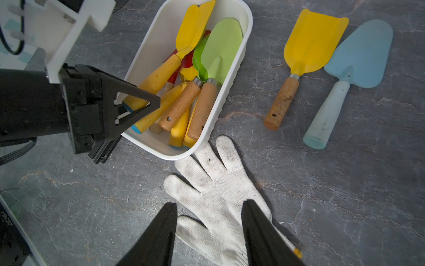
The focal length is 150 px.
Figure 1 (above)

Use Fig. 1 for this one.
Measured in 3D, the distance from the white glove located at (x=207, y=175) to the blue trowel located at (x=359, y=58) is 11 inches.
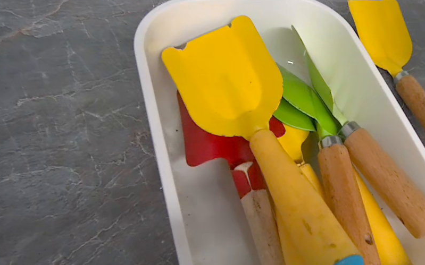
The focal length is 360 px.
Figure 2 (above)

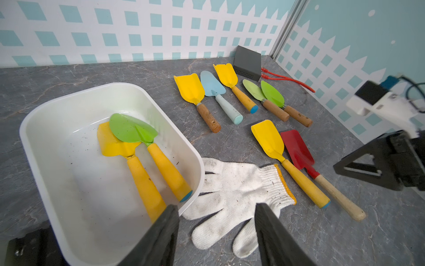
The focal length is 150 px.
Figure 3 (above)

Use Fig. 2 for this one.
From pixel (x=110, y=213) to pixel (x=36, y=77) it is 5 inches.
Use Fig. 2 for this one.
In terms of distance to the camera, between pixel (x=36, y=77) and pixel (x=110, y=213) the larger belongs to pixel (x=36, y=77).
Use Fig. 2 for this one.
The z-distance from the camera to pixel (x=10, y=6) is 14 inches.
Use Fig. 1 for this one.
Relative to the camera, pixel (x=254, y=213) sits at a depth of 3 inches.
